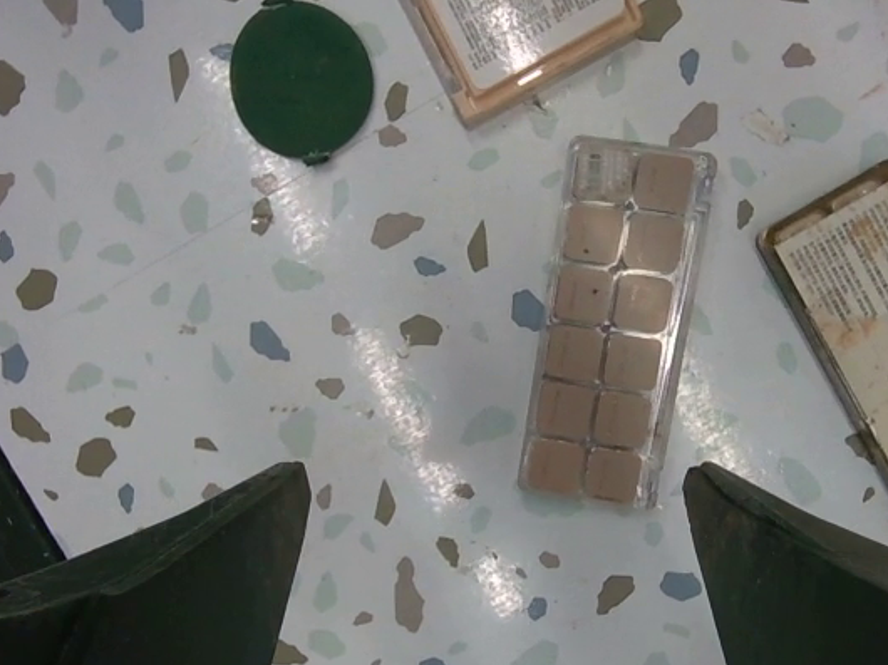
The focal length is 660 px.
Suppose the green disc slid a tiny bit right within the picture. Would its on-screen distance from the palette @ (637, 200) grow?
no
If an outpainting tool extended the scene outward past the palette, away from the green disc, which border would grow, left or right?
right
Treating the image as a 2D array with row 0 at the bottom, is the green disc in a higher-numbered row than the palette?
yes
